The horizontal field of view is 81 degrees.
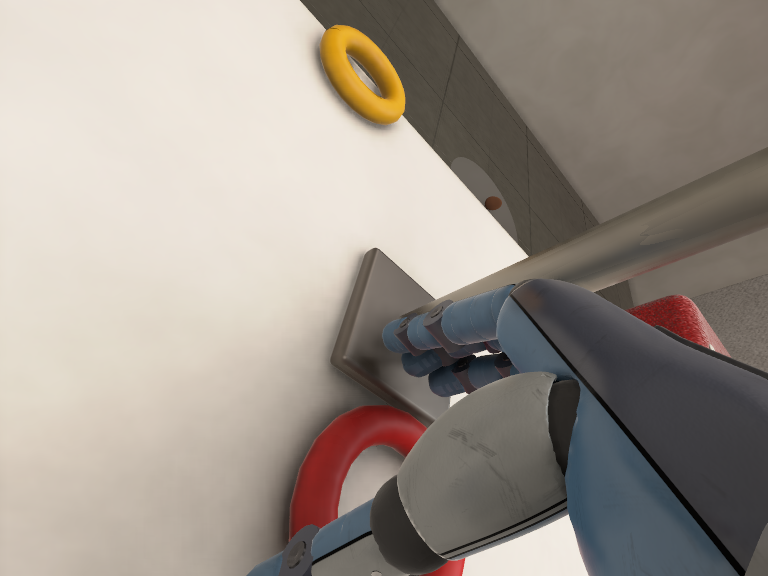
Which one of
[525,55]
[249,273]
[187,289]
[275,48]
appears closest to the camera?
[187,289]

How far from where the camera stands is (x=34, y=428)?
112 millimetres

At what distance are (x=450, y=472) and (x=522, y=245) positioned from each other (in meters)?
2.629

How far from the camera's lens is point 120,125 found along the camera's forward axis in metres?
0.160

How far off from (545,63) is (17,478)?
12.573ft

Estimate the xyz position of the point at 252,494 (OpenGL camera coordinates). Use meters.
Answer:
(-0.042, -0.067, -0.144)

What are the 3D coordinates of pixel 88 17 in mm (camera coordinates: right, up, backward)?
(-111, 102, -168)

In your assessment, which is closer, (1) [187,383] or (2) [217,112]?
(1) [187,383]

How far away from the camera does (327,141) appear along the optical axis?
0.246m

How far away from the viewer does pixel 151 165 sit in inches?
6.41

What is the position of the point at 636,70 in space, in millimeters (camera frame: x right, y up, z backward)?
(1816, 1564, -3210)

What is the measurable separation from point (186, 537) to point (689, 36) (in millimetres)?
3978

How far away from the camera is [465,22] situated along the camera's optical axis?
3.200m

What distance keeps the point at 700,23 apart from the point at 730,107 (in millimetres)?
699

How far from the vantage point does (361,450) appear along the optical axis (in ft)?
0.544

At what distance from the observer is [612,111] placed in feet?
11.305

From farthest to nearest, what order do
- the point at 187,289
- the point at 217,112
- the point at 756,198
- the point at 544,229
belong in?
the point at 544,229
the point at 217,112
the point at 187,289
the point at 756,198

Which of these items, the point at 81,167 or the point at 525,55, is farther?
the point at 525,55

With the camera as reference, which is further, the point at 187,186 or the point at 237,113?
the point at 237,113

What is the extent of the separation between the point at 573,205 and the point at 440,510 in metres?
4.072

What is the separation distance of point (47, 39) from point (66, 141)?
0.133ft

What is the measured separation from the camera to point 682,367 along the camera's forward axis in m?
0.065

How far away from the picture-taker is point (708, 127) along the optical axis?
11.137ft
